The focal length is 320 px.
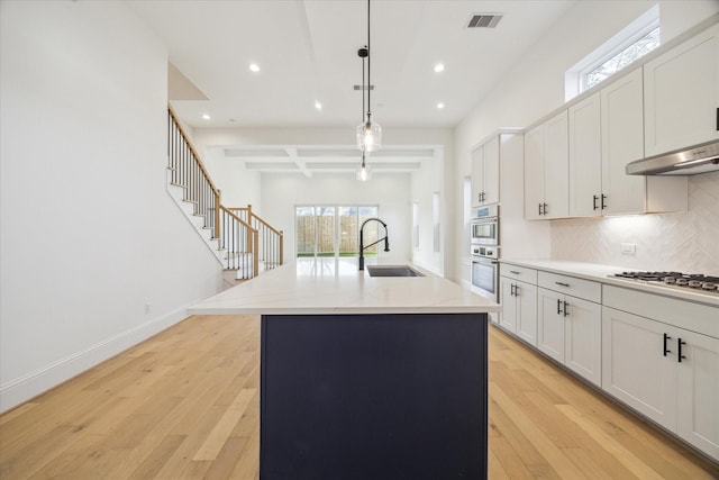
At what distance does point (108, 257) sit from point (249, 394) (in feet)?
6.30

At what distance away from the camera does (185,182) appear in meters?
4.76

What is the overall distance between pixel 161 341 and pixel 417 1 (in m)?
4.33

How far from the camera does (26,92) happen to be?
228cm

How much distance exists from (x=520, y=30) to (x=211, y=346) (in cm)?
500

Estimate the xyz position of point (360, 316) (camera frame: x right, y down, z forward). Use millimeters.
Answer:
(3, 347, 1451)

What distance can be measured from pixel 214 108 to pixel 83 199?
3.84 meters

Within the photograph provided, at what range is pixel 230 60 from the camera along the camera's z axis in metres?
4.35

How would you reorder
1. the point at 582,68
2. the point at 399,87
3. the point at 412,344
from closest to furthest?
the point at 412,344, the point at 582,68, the point at 399,87

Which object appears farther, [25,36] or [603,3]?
[603,3]

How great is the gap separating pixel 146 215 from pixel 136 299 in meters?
0.92

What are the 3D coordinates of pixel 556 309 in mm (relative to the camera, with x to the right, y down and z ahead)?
(1674, 592, 2715)

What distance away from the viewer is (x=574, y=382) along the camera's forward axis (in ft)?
8.39

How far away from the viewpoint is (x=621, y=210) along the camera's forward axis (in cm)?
239

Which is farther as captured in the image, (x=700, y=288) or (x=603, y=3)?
(x=603, y=3)

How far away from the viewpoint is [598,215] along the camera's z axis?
2.63m

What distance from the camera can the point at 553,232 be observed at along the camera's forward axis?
3682 millimetres

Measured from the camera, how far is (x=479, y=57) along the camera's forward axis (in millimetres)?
4312

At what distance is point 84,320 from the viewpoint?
9.02 ft

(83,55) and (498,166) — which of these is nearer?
(83,55)

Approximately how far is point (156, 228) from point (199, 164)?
1741 mm

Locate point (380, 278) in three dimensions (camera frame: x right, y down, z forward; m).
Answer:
(0.14, 0.26, 2.17)

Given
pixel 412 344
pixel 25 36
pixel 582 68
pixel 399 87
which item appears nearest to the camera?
pixel 412 344
